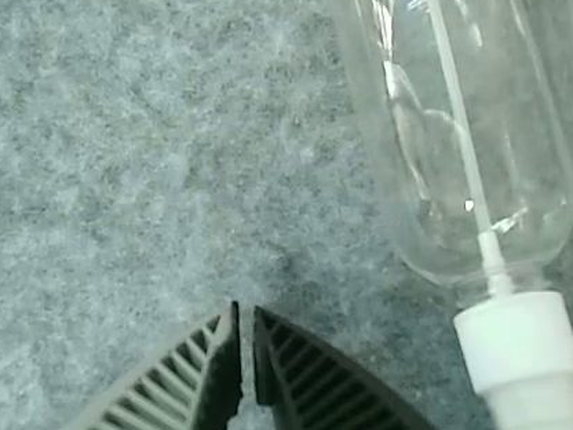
how far away is the spot at pixel <357, 10> from the camera in this shot
Tell me briefly.

Maybe 16.6 cm.

The spot at pixel <492, 243>: more than 20 cm from the lens or not? Yes or no?

No

Could you tell me how far apart the spot at pixel <548, 353> and the spot at pixel <441, 199> really are? Tell me briefly.

~4.6 cm

What's the depth to the bottle at <462, 97>? Tell me briefly.

About 15.2 cm from the camera.

From the camera's point of view, which is nearer: the spot at pixel <276, 175> or the spot at pixel <548, 353>? Tell me briefly.

Closer: the spot at pixel <548, 353>

between the spot at pixel <210, 80> and the spot at pixel <350, 370> which is further from camera
Tell me briefly.

The spot at pixel <210, 80>, I'd say.

i need the depth for the spot at pixel <441, 199>
Tell me briefly.

Looks like 15.0 cm.

Estimate the true distance between the bottle at <462, 97> and the spot at pixel <357, 10>. Tell me briefly.

Roughly 3.7 cm.

